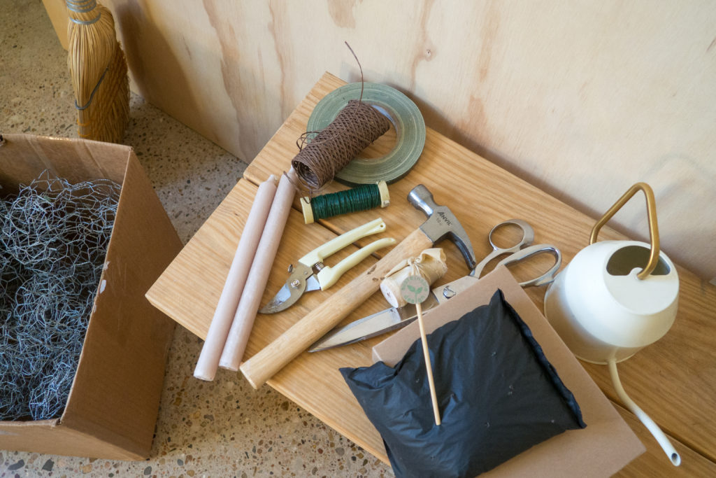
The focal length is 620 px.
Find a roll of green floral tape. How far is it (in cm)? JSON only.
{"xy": [399, 122], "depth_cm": 82.5}
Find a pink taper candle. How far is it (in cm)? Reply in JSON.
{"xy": [235, 281], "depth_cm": 72.2}
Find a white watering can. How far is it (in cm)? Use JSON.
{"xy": [617, 301], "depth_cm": 59.7}
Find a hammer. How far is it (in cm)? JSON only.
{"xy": [359, 290], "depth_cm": 71.4}
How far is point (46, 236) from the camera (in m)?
0.994
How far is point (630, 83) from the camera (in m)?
0.664
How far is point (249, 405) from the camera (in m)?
1.136
